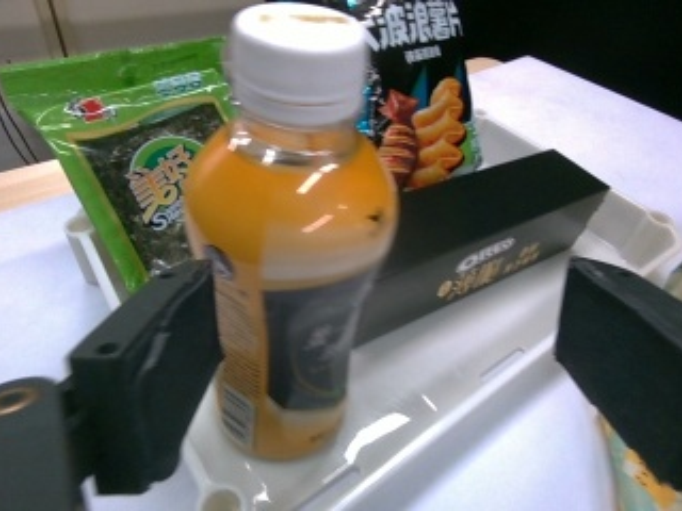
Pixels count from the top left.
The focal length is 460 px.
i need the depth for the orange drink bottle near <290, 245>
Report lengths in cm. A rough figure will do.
11
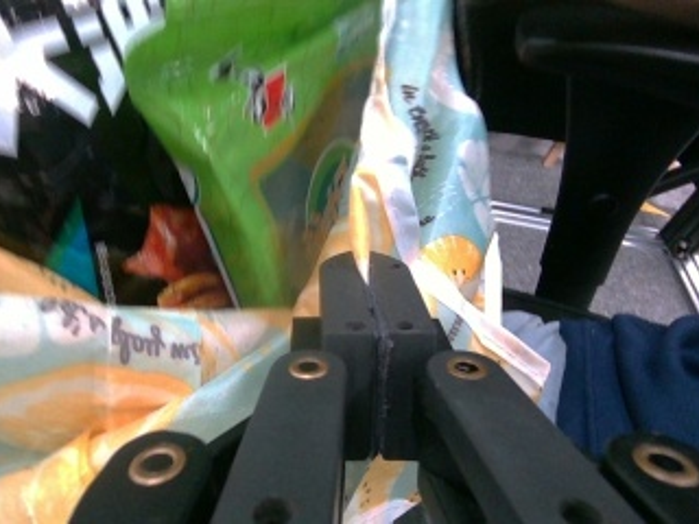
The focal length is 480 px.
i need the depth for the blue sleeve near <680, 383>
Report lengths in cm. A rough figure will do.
28
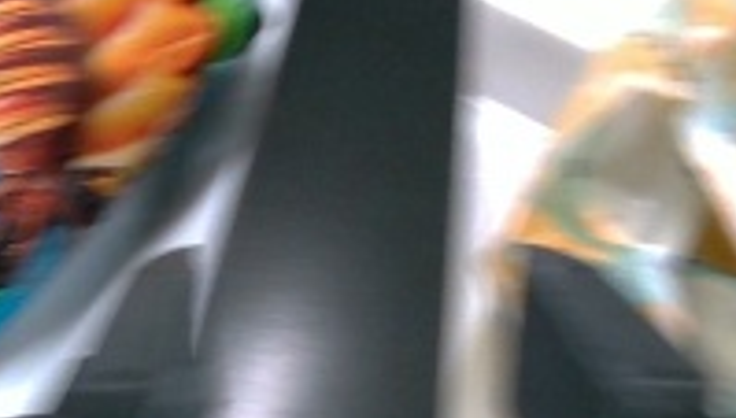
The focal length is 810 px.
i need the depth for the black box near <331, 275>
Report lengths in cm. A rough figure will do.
15
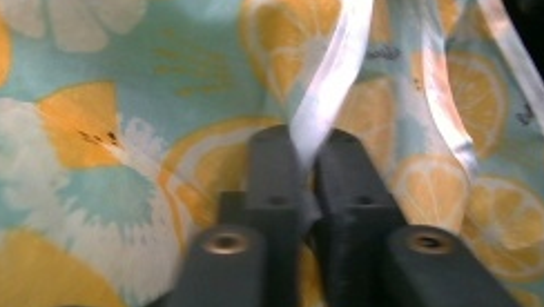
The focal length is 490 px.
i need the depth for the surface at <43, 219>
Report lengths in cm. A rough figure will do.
10
